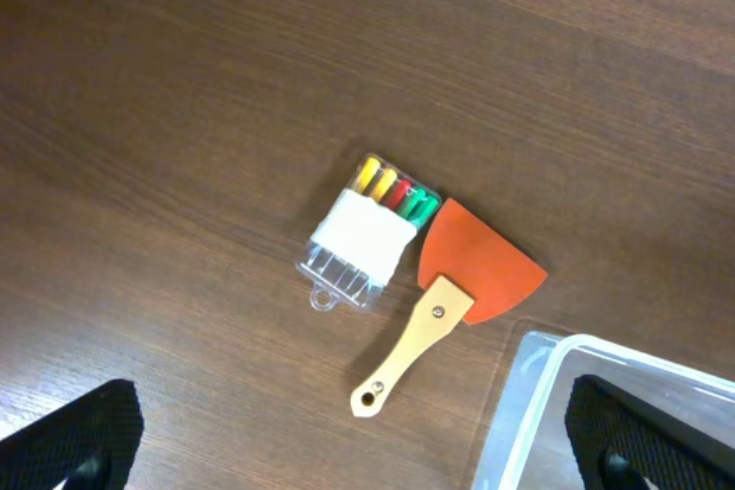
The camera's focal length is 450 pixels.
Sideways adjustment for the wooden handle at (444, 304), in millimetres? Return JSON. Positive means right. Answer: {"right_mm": 69}
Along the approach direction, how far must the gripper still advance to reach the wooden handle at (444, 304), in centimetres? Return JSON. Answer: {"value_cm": 22.8}
